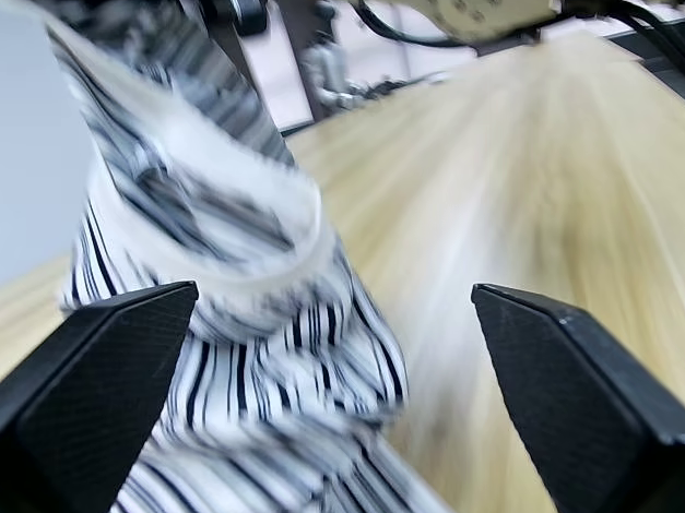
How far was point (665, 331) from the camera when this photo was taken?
0.568ft

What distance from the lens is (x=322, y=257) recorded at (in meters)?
0.162

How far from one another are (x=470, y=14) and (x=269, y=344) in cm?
20.6

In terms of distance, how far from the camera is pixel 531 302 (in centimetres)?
7.2

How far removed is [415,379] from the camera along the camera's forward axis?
0.605ft

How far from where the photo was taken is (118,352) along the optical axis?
6.4 cm

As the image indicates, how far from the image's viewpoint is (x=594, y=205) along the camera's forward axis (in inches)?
11.66

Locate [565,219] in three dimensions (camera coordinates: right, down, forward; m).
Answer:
(0.193, -0.031, 0.289)

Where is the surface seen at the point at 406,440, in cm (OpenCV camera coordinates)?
(3.1, 8.8, 15.3)

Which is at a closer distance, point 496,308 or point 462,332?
point 496,308

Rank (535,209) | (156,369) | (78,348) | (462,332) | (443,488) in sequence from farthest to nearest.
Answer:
(535,209), (462,332), (443,488), (156,369), (78,348)

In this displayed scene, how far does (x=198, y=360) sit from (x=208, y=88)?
0.132m

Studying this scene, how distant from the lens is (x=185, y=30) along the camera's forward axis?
0.539 feet

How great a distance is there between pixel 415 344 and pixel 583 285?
4.66 inches

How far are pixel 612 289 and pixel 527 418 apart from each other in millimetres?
190

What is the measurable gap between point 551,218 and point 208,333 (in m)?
0.294

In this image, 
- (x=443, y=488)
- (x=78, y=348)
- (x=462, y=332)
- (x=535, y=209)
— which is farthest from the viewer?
(x=535, y=209)

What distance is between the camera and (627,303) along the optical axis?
7.67 inches

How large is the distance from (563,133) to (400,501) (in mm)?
529

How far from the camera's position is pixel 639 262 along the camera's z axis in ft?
0.731

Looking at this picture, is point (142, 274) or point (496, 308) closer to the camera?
point (496, 308)

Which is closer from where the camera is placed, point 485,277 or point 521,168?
point 485,277

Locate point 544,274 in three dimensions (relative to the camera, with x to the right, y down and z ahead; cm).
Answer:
(14.4, 1.3, 23.5)
